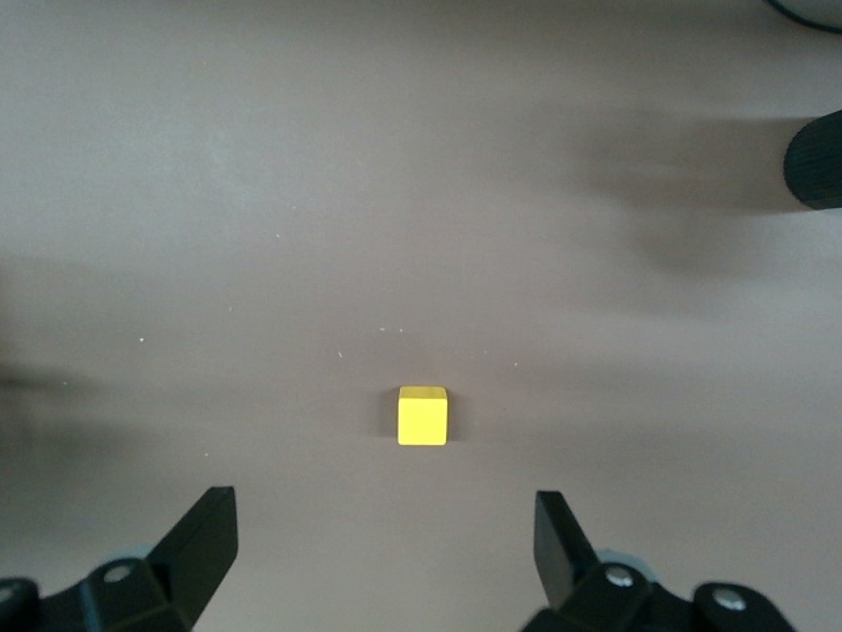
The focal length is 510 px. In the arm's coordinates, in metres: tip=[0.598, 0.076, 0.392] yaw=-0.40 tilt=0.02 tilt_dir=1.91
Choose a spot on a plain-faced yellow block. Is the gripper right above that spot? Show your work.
Plain-faced yellow block: at (422, 404)
Going straight down, the gripper lands at: (416, 336)
Gap right in the image ~ 0.007 m
Gap up in the image ~ -0.063 m
Image right, in the arm's axes = (cos(yaw), sin(yaw)) = (cos(-0.40), sin(-0.40)) = (0.921, -0.389)
Image up, in the arm's axes = (-sin(yaw), cos(yaw)) = (0.389, 0.921)
Move = gap right * image right + gap up * image up = 0.007 * (0.921, -0.389) + (-0.063) * (0.389, 0.921) = (-0.018, -0.061) m
Goal = tip + move = (0.598, 0.076) + (-0.018, -0.061) = (0.580, 0.015) m
Distance to move = sqrt((-0.018)**2 + (-0.061)**2) = 0.064 m
Lined up (within 0.02 m)? 0.064 >= 0.02, so no
